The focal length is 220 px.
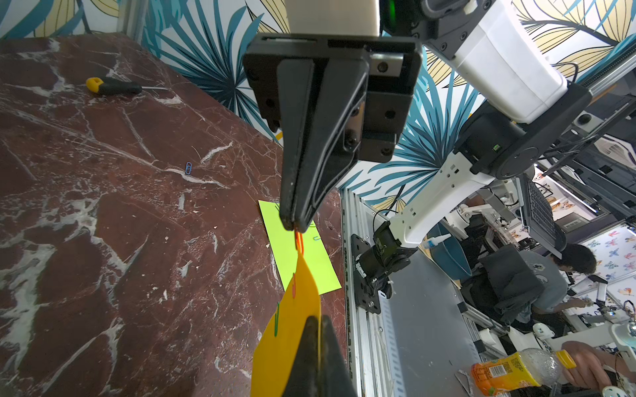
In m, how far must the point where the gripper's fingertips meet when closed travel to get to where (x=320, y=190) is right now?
0.060

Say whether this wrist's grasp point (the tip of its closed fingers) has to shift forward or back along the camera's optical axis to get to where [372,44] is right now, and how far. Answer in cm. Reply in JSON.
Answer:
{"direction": "forward", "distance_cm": 2.8}

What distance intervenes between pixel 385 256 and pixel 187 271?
0.379 meters

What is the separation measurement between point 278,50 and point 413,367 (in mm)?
592

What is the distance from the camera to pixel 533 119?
0.288 metres

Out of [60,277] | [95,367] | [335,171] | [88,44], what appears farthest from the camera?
[88,44]

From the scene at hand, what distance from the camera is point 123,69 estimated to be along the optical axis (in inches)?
18.75

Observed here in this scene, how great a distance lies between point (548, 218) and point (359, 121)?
95.9 centimetres

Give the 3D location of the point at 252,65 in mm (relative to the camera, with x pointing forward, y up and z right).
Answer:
(126, 70, -37)

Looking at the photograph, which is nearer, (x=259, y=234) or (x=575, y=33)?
(x=259, y=234)

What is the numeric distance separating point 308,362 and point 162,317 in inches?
11.32

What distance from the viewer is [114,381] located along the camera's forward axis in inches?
8.54

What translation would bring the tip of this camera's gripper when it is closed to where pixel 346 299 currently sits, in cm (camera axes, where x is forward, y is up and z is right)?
(38.7, -15.6, 6.3)

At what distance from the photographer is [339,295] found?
0.475 m

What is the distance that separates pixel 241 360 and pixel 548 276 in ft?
8.977

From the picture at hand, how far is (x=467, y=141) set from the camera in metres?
0.354

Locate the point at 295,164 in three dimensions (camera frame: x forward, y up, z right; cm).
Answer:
(10.3, 1.4, -1.0)

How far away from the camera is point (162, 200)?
0.356m

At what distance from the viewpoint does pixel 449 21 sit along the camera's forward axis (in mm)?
178

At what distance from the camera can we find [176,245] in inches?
12.96

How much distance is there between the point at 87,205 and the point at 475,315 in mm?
1057

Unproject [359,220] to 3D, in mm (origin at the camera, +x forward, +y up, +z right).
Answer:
(728, -72, 138)

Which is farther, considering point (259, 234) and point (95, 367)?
point (259, 234)

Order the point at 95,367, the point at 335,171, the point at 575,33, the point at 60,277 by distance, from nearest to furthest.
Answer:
the point at 335,171, the point at 95,367, the point at 60,277, the point at 575,33

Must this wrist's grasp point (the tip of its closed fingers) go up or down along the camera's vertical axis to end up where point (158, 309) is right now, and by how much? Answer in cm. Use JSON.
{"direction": "down", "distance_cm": 7.7}

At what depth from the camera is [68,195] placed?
0.283 metres

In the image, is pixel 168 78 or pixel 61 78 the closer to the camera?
pixel 61 78
